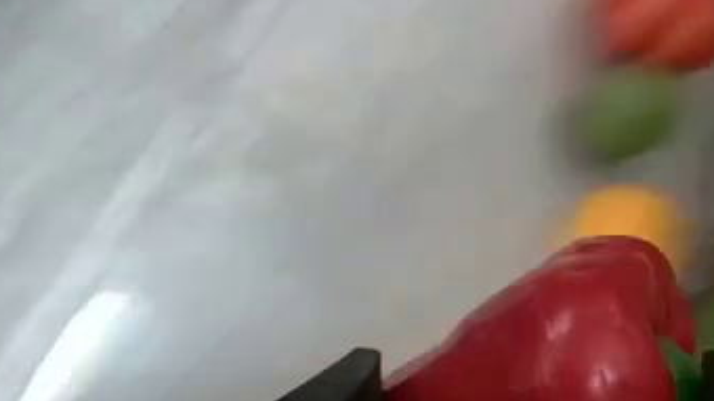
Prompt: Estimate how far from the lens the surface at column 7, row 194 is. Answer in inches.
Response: It's 11.1 inches away.

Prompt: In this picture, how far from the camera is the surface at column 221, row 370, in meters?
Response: Somewhere near 0.282 meters.

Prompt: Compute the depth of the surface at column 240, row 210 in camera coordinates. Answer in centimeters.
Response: The surface at column 240, row 210 sits about 30.2 centimeters away.

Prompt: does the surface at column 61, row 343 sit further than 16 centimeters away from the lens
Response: yes

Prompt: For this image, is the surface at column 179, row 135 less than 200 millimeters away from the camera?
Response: no

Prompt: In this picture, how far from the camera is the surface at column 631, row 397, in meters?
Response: The depth is 0.077 meters.

